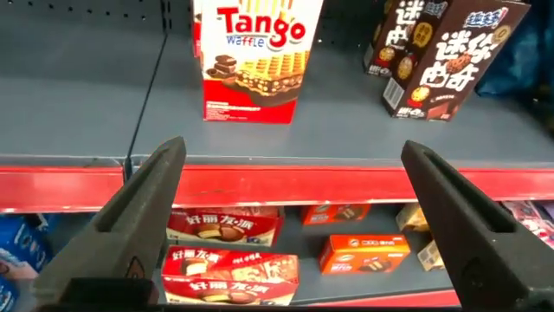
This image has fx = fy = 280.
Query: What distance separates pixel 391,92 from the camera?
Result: 37.1 cm
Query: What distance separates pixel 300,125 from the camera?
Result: 32.6 cm
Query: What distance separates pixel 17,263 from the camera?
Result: 44.8 cm
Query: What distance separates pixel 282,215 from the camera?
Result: 59.9 cm
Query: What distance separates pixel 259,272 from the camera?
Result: 50.2 cm
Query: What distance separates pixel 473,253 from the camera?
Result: 7.8 cm
